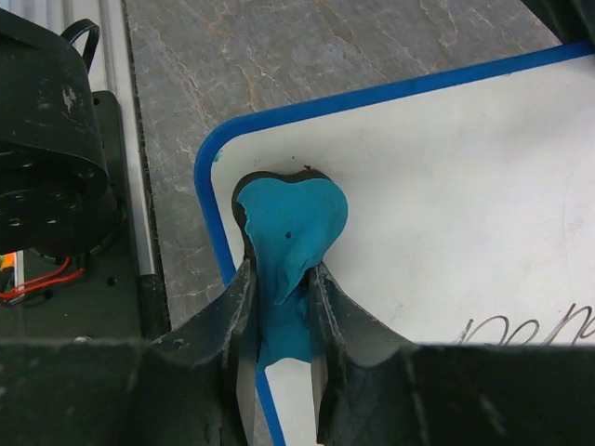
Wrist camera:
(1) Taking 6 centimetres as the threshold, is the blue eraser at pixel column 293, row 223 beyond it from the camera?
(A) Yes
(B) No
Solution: A
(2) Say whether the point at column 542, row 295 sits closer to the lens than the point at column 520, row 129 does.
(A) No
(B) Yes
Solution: A
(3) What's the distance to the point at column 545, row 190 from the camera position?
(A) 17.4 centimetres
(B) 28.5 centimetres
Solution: A
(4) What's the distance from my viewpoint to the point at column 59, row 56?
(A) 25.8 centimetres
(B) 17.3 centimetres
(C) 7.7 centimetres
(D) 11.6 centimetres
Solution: B
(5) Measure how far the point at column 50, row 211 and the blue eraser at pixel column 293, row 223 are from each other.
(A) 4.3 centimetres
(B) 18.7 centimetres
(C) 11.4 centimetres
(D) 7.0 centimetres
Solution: C
